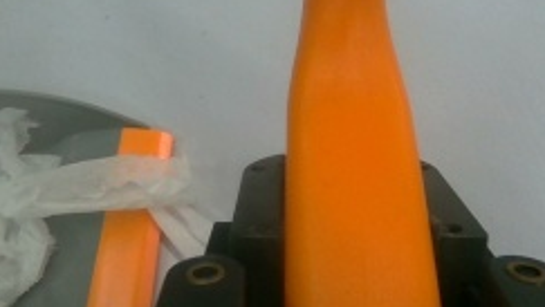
Which would the camera see as farther away: pixel (364, 99) or pixel (30, 101)? -> pixel (30, 101)
Please give distance of pixel (30, 101) from pixel (281, 278). Measure in inches. A rough figure will do. Number only. -> 6
Estimate the real-world distance between pixel (344, 153) and pixel (254, 265). Measure in inches. A rough figure will do. Number only. -> 1
I wonder if pixel (458, 10) is further away from the camera than pixel (344, 153). Reply YES or NO. -> YES
